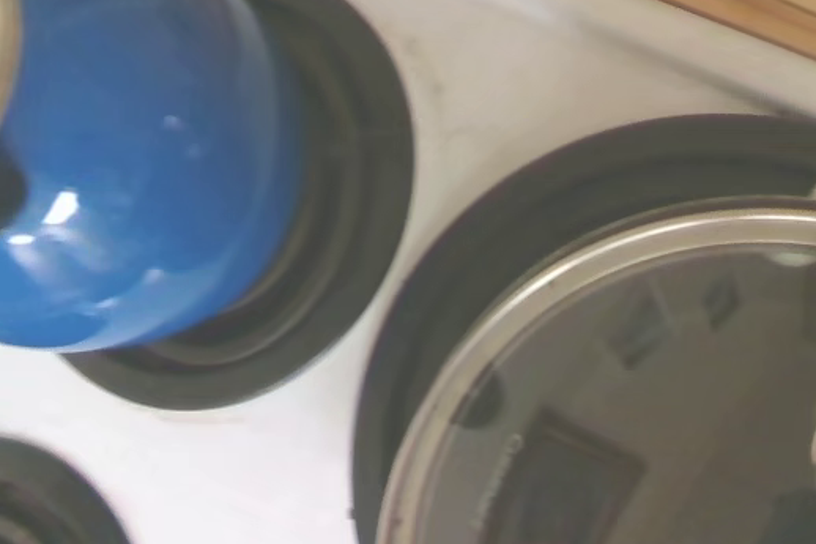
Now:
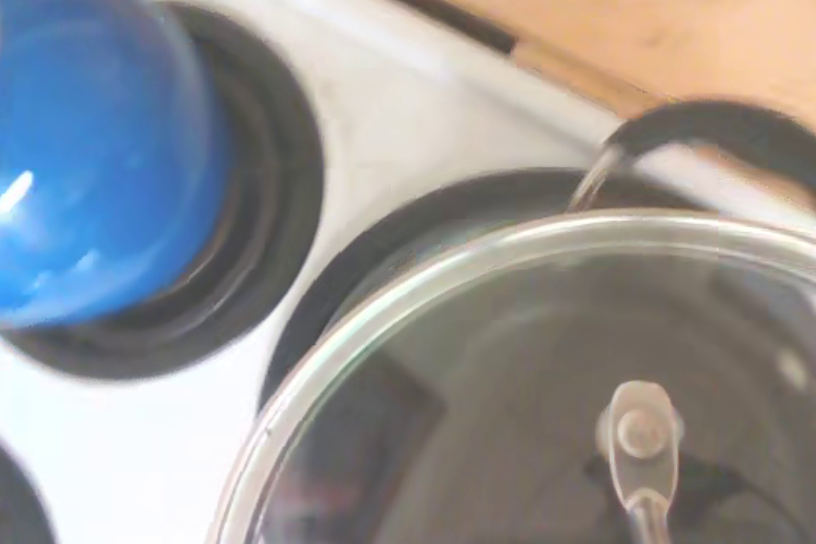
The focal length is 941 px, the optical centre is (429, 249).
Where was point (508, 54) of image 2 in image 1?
out of view
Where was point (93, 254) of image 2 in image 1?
[157, 268]
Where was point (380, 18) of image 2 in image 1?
out of view
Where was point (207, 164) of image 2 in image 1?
[278, 148]
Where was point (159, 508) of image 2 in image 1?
out of view
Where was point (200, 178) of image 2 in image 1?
[273, 166]
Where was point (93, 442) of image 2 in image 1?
[182, 472]
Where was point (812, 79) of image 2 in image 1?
out of view
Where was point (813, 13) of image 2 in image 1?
out of view
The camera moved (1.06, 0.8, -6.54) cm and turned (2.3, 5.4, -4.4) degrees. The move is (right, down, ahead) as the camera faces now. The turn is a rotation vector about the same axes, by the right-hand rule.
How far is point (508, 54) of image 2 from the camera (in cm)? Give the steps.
Same point in image 1: out of view, so can't triangulate
Estimated depth: about 43.8 cm
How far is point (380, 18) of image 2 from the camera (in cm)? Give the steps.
Same point in image 1: out of view, so can't triangulate
Estimated depth: about 44.5 cm
